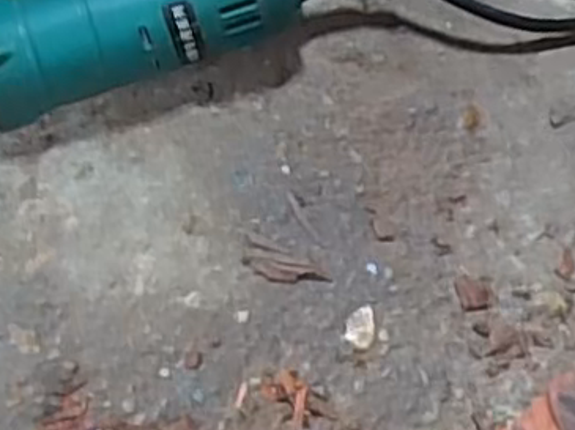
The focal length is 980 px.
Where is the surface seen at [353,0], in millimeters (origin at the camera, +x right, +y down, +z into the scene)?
(31, -101, 459)

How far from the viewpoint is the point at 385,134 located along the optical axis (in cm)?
43.7

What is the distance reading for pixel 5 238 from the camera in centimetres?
41.8

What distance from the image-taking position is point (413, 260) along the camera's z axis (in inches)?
16.34

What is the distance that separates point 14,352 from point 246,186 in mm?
118

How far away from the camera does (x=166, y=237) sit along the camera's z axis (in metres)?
0.42

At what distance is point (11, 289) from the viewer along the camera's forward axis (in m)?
0.41

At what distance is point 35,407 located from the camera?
0.39 metres

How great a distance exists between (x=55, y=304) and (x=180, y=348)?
0.06 m

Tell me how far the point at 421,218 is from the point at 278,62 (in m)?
0.10

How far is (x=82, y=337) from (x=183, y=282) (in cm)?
4.7

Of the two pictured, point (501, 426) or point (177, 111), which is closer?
point (501, 426)

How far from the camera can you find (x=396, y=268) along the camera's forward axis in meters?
0.41

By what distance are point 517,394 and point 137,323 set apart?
155 mm

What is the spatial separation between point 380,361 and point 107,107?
0.537ft

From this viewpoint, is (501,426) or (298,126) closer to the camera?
(501,426)

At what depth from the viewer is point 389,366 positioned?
1.306ft

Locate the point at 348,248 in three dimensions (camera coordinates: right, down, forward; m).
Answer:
(0.026, 0.014, 0.414)

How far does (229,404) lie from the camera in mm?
394

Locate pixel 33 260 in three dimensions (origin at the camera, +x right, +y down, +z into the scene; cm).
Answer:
(-10.7, 1.9, 41.3)
